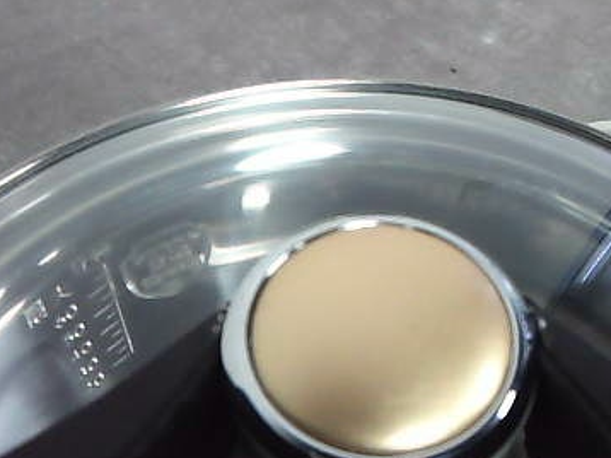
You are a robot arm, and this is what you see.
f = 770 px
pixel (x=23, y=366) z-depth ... 17cm
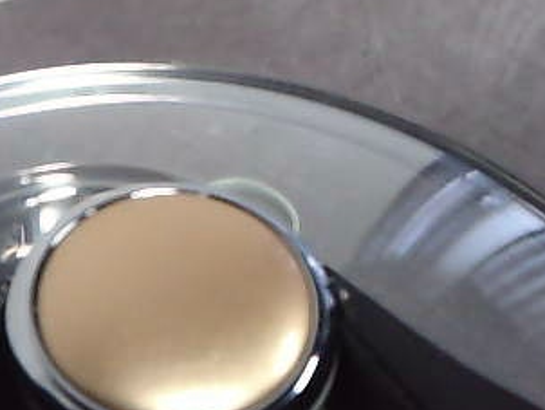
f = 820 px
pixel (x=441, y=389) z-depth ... 10cm
